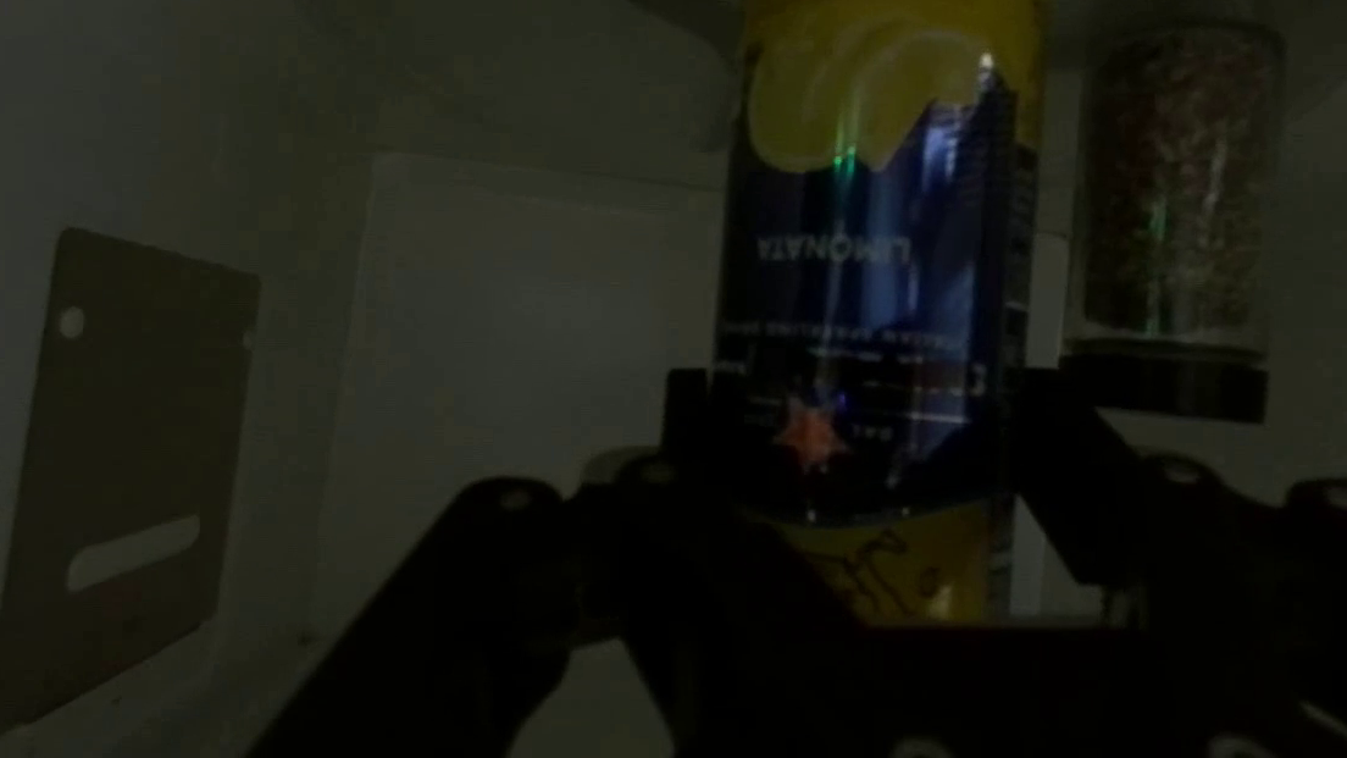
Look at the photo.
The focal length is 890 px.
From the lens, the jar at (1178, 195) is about 20cm away.
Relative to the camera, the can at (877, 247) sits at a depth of 14cm.
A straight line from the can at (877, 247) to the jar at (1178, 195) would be 10cm long.
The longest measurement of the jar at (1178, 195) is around 9cm.
